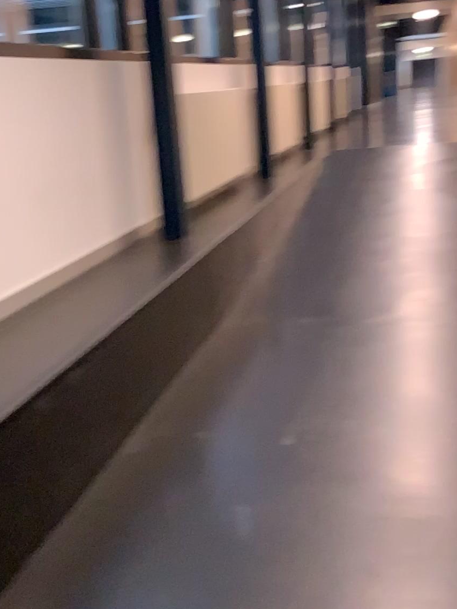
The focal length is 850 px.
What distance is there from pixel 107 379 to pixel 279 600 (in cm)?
146

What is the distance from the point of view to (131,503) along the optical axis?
2914mm

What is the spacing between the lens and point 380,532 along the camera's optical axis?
8.60 ft

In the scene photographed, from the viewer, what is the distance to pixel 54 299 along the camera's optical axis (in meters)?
3.84

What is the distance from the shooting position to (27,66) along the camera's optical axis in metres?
3.93

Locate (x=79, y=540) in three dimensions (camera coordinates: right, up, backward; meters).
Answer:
(-0.47, -0.74, -2.69)

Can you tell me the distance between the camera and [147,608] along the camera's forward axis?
2.31 meters

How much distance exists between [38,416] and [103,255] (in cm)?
203

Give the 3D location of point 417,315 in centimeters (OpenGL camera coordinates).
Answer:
(105, -6, -476)

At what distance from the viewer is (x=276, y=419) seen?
3569 mm

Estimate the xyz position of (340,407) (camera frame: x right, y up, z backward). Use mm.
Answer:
(475, -439, -3631)

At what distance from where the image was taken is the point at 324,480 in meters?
2.99

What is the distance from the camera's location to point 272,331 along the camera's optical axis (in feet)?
15.4

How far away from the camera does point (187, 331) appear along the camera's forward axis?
474 cm
